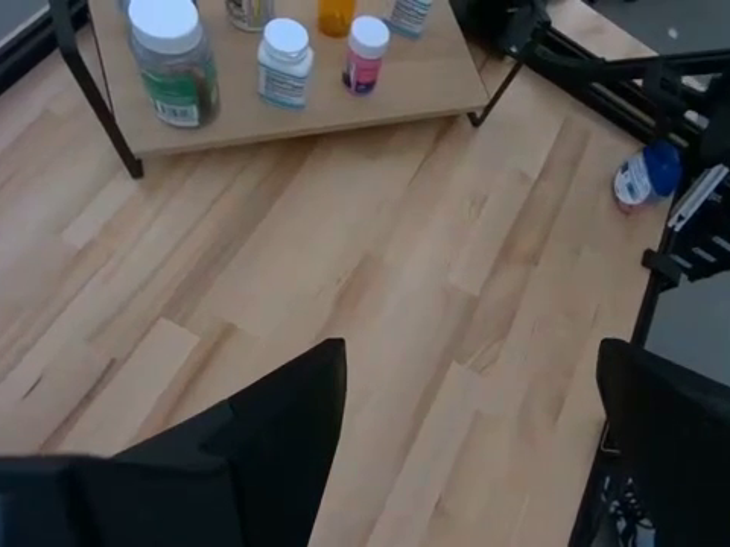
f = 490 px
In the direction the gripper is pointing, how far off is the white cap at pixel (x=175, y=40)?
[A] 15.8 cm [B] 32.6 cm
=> [B]
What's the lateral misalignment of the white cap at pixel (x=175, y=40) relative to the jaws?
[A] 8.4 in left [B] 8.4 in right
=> [A]
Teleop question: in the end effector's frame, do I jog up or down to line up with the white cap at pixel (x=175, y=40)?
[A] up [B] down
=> [A]
